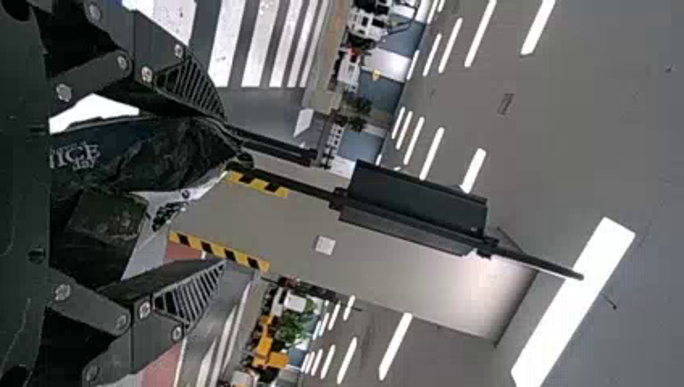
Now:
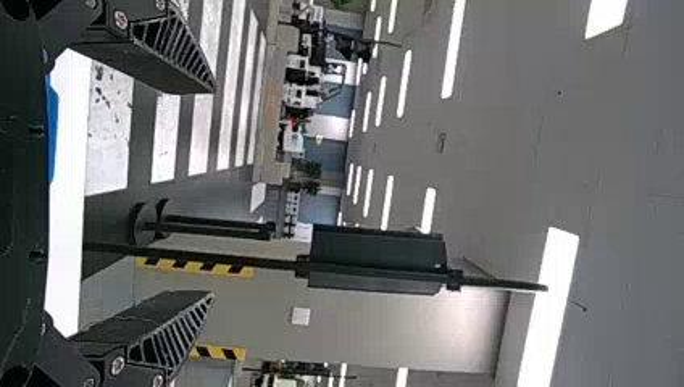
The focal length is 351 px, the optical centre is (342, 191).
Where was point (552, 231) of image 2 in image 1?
[605, 222]
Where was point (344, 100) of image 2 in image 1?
[410, 38]
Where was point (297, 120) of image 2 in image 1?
[358, 50]
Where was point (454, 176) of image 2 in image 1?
[510, 141]
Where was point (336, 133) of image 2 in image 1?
[394, 71]
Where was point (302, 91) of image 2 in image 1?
[369, 19]
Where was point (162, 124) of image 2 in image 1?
[223, 28]
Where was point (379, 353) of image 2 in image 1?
[391, 297]
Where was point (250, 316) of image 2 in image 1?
[278, 234]
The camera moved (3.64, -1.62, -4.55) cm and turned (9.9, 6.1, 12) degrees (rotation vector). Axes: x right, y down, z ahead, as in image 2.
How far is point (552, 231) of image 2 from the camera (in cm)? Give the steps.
Same point in image 1: (605, 222)
Lens distortion: small
Without the rotation = (605, 222) rotated by (-9.9, -6.1, -12) degrees = (561, 230)
Disparity in x = 561 − 552 = 9 px, too small to triangulate
Depth ≈ 217.6 cm
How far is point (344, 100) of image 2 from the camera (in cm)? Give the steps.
Same point in image 1: (410, 38)
Lens distortion: small
Without the rotation = (410, 38) rotated by (-9.9, -6.1, -12) degrees = (344, 100)
Disparity in x = 344 − 344 = 0 px, too small to triangulate
Depth ≈ 942.7 cm
